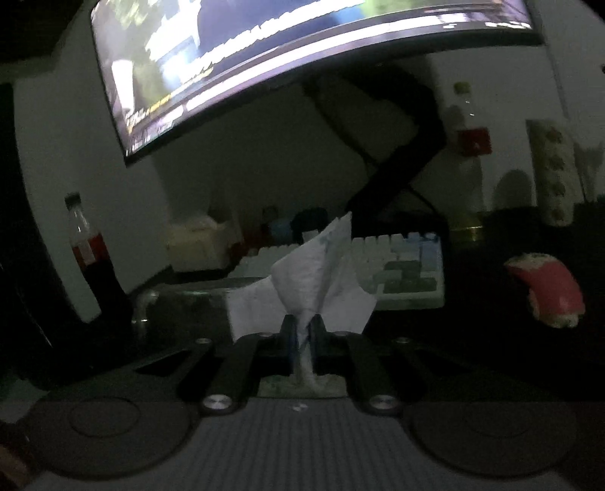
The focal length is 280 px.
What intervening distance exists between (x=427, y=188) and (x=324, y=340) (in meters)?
0.478

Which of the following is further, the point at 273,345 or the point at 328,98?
the point at 328,98

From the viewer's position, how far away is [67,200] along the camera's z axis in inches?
13.49

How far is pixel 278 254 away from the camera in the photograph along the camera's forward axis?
0.430m

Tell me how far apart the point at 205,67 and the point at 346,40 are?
0.571ft

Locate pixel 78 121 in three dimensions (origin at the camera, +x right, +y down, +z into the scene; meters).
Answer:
(-0.849, -0.500, 0.752)

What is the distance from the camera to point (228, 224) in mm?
560

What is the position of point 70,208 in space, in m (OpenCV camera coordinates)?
(-0.377, -0.070, 0.349)

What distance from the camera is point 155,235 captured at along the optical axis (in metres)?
0.797

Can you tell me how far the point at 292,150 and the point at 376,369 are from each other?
1.804ft

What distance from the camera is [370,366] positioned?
7.1cm

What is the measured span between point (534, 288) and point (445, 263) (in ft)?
0.484

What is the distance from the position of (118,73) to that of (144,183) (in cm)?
46.3

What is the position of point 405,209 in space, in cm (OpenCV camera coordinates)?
(20.3, -8.0, 51.5)

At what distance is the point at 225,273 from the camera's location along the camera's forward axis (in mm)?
504

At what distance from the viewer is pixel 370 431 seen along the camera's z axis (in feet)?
0.148

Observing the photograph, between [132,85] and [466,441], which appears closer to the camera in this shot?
[466,441]

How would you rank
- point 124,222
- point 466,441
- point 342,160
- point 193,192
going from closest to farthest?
point 466,441, point 342,160, point 193,192, point 124,222

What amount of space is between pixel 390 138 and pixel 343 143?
9.2cm

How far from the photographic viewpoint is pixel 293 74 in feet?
0.842

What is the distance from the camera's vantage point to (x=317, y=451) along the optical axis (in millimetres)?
40

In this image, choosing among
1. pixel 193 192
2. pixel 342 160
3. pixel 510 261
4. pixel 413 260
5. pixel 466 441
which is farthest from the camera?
pixel 193 192
